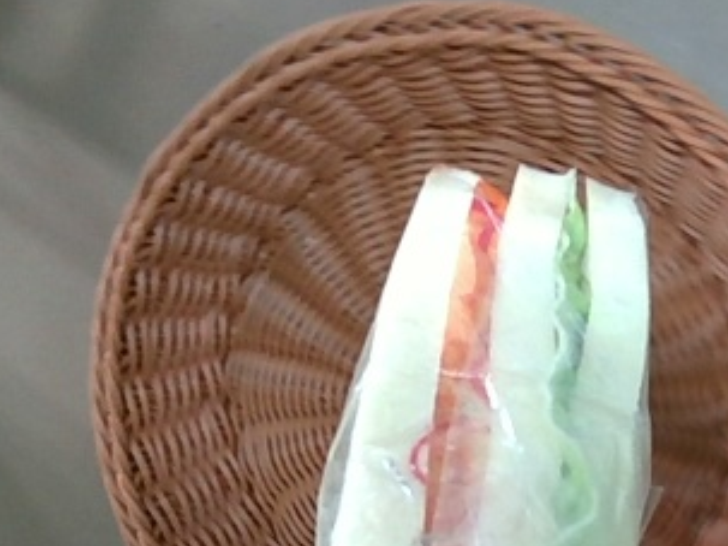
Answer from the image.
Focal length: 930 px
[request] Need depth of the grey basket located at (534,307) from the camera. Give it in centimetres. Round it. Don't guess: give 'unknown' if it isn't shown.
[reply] unknown
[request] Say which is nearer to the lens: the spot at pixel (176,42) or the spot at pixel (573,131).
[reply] the spot at pixel (573,131)
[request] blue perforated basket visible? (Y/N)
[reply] N
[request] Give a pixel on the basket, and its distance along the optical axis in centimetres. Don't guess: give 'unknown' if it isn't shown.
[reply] (229,347), 43 cm
